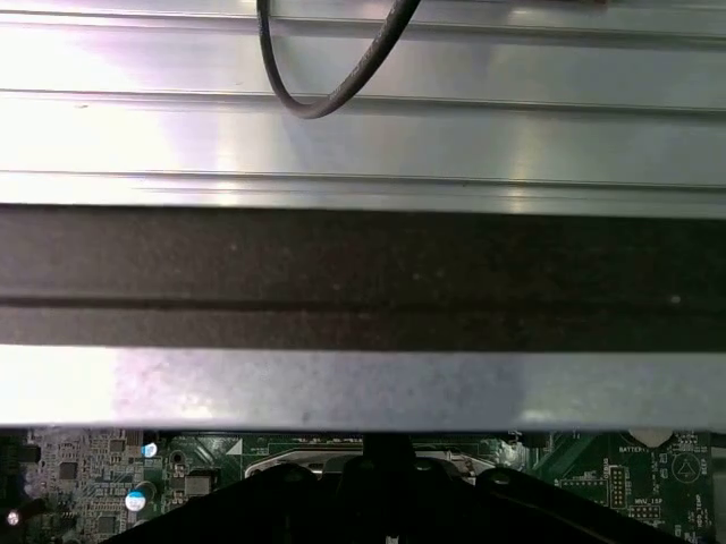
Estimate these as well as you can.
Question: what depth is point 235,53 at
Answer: 22.4 cm

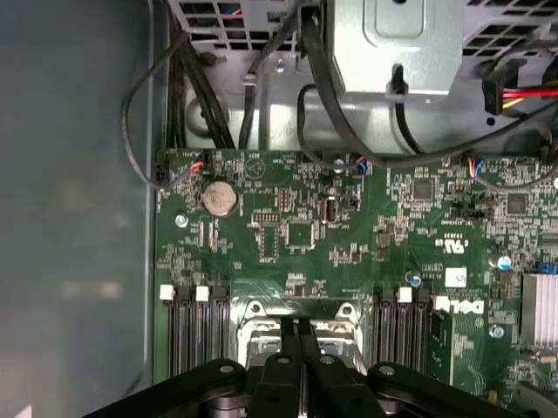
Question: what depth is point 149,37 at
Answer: 20.1 cm

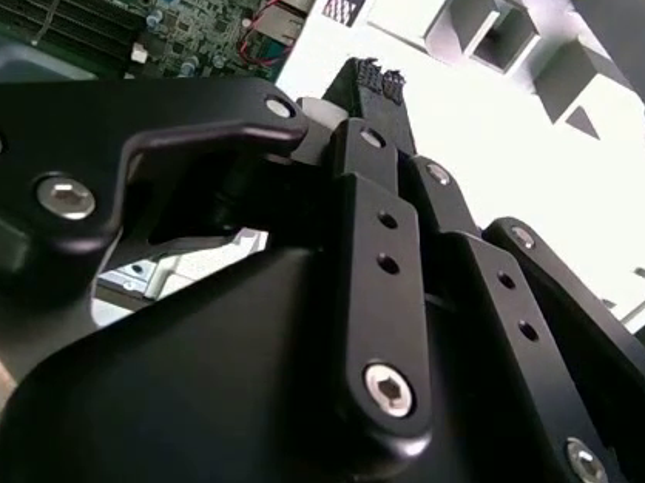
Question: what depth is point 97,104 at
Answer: 9.1 cm

